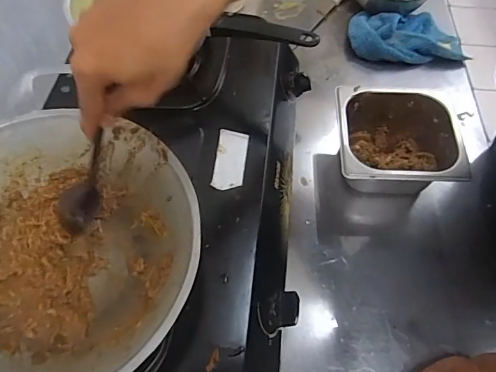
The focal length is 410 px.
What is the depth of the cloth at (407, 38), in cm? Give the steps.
Opposite edges: (347, 38), (459, 39)
True span ≈ 21.8 cm
Span in the image = sqrt((459 - 347)^2 + (39 - 38)^2) = 112 px
Distance = focal length * true span / span in the image = 410 * 21.8 / 112 = 79.8 cm
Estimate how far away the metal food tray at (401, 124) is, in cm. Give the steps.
Opposite edges: (339, 144), (465, 145)
True span ≈ 19.0 cm
Span in the image = sqrt((465 - 339)^2 + (145 - 144)^2) = 126 px
Distance = focal length * true span / span in the image = 410 * 19.0 / 126 = 61.8 cm
